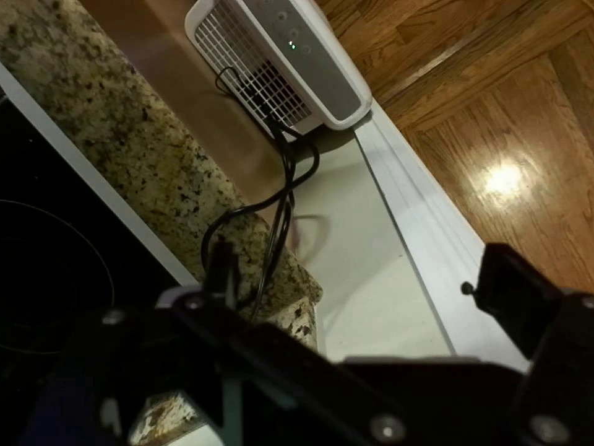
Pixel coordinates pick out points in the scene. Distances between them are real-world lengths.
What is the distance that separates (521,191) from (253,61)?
1.109 meters

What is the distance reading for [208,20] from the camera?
94.1 centimetres

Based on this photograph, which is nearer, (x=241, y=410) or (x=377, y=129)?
(x=241, y=410)

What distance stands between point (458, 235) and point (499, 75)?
1.120 meters

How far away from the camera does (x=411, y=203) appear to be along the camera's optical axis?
2.056ft

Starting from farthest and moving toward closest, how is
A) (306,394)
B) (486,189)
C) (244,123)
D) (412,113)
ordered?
(486,189) > (412,113) > (244,123) > (306,394)

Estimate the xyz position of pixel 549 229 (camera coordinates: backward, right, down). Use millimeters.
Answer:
(-1686, 910, 24)

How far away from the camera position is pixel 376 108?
3.364ft

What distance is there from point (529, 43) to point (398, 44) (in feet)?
1.300

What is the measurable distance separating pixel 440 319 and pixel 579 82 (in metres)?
1.367

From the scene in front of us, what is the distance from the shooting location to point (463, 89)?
144.8cm

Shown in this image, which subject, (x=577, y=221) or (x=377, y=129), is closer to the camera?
(x=377, y=129)

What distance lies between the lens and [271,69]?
0.989m

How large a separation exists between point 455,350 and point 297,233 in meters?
0.436

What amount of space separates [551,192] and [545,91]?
364 mm

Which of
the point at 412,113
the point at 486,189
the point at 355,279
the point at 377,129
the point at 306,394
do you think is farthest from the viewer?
the point at 486,189

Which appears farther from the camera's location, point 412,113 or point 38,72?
point 412,113

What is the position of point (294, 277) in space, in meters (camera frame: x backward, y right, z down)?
(-0.578, -0.004, 0.069)

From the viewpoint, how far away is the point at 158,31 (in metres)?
0.868

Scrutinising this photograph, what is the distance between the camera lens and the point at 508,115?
1496 mm

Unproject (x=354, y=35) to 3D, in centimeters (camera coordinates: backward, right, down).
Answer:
(-135.2, 16.8, -55.3)

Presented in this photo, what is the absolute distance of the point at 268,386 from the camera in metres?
0.084

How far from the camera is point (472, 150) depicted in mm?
1544
